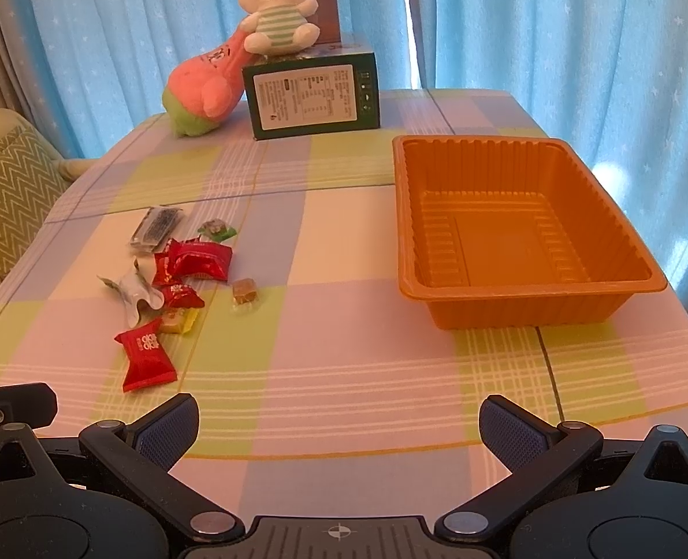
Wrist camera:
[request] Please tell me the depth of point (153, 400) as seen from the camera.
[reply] ~31.4cm
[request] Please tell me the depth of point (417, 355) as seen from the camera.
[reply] ~32.9cm
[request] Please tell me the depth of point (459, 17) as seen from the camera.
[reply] ~78.7cm
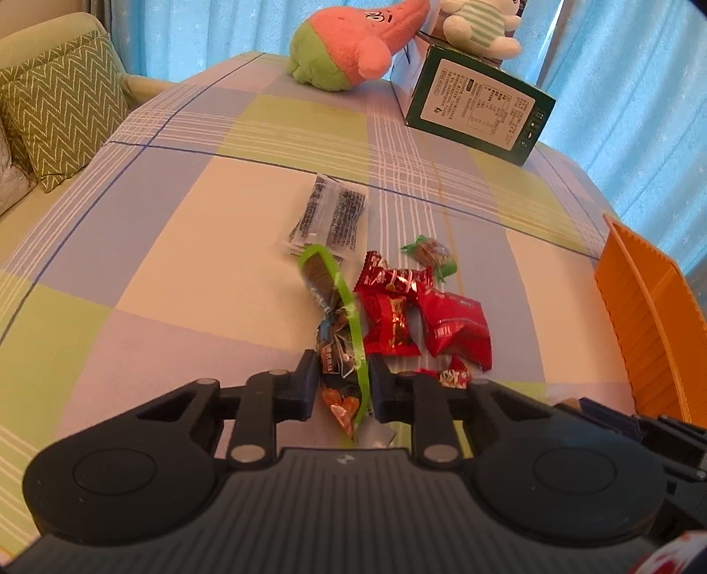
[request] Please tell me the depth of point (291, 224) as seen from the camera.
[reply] ~23.9cm
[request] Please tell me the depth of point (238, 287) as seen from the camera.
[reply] ~19.4cm
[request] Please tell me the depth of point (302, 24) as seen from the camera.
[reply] ~38.8cm
